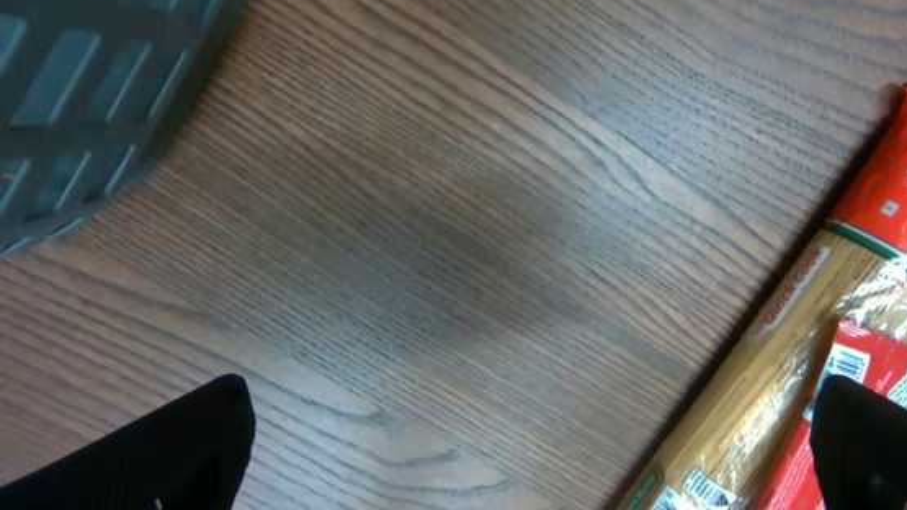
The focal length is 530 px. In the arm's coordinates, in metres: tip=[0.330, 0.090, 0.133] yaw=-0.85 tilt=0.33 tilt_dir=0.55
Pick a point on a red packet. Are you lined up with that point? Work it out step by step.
Red packet: at (870, 357)
Spot straight below the gripper: (505, 250)
Offset right in the image ≈ 0.143 m
Offset up in the image ≈ -0.034 m
Image right, in the arm's axes = (cos(yaw), sin(yaw)) = (cos(-0.85), sin(-0.85)) = (0.660, -0.751)
Image up, in the arm's axes = (-sin(yaw), cos(yaw)) = (0.751, 0.660)
Move = offset right × image right + offset up × image up = 0.143 × (0.660, -0.751) + (-0.034) × (0.751, 0.660) = (0.069, -0.130) m
Goal = tip + move = (0.330, 0.090) + (0.069, -0.130) = (0.399, -0.040) m
Distance to move = √(0.069² + (-0.130)²) = 0.147 m
Lined up (within 0.02 m)? 0.147 ≥ 0.02, so no
